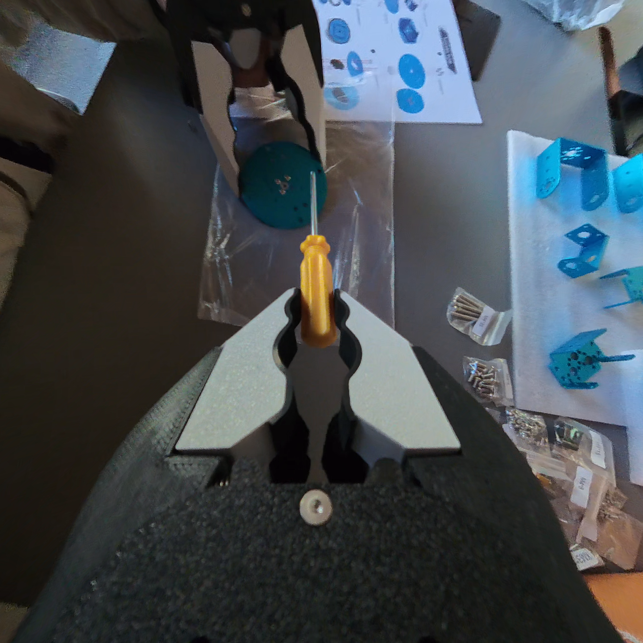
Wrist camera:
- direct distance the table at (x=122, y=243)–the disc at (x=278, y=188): 14.5 cm
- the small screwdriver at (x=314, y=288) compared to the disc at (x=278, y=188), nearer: The small screwdriver
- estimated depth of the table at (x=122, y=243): 23.2 cm
